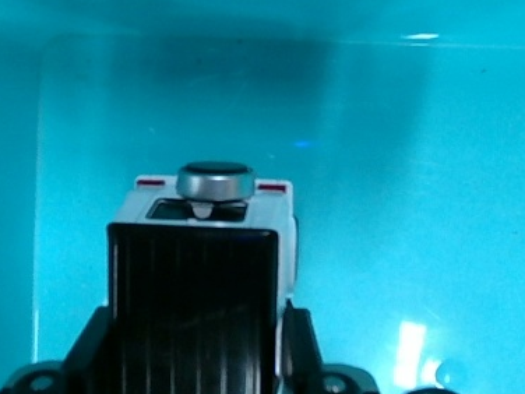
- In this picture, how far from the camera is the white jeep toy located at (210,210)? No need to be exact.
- approximately 0.14 metres
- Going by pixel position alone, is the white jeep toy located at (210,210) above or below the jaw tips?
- above
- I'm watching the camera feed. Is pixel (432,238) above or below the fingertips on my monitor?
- above
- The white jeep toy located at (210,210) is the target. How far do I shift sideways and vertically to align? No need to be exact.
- right 0.00 metres; up 0.05 metres
